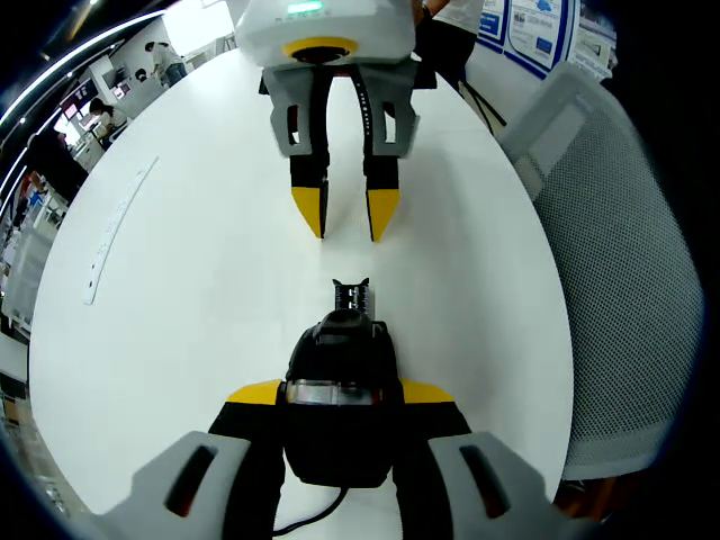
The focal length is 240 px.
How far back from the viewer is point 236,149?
0.872ft

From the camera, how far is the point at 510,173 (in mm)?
224

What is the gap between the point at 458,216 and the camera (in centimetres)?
19.9

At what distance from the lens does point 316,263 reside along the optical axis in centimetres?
18.5

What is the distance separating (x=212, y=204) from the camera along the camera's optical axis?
0.733 feet

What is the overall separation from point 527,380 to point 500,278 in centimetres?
9.0

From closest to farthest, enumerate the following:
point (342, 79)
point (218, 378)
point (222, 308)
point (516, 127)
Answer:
point (218, 378), point (222, 308), point (516, 127), point (342, 79)

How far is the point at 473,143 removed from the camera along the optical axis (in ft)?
0.812

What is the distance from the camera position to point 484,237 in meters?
0.188

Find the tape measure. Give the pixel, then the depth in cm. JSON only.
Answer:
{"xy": [341, 383], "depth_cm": 7.7}

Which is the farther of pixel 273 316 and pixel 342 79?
pixel 342 79

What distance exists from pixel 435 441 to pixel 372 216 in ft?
0.461

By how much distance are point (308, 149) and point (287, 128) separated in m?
0.020

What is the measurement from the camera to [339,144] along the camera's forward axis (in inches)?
9.81

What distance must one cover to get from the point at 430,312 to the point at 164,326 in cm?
23.1

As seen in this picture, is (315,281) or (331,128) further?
(331,128)

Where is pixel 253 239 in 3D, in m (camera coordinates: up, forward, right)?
(0.032, 0.199, -0.086)

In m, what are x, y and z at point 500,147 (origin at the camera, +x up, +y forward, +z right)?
(0.176, 0.246, 0.208)
